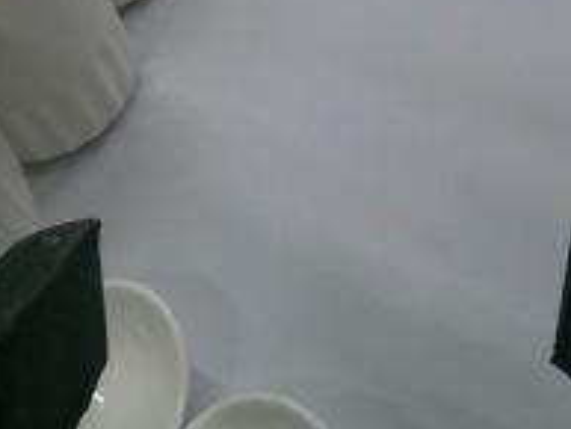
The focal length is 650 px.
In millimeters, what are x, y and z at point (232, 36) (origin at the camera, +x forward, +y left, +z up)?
(221, 18, 61)

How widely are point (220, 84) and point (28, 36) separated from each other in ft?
0.210

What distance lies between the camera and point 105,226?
192mm

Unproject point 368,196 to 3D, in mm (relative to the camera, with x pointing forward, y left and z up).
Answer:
(180, -23, 5)

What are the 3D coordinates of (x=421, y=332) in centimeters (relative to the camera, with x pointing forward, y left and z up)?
(15.8, -3.3, -2.9)

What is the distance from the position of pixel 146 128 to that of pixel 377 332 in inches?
3.96

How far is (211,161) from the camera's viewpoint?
19.7 cm

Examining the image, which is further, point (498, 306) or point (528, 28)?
point (528, 28)

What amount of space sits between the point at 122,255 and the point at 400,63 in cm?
10.3

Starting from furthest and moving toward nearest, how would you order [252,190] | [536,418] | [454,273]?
[252,190]
[454,273]
[536,418]

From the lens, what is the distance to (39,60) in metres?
0.173

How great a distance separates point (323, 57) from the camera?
0.209 meters

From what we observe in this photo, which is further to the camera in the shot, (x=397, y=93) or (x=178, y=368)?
(x=397, y=93)

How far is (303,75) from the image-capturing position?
20.7cm

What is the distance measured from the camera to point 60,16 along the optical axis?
171mm

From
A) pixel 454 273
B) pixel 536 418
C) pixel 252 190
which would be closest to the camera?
pixel 536 418

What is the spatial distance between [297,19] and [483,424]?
14.2 cm

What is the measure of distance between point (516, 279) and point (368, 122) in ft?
0.208

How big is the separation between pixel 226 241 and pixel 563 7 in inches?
4.99

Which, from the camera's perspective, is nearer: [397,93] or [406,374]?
[406,374]

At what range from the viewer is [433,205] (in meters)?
0.175

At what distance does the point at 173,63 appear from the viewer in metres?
0.220

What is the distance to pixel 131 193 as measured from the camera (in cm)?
19.7
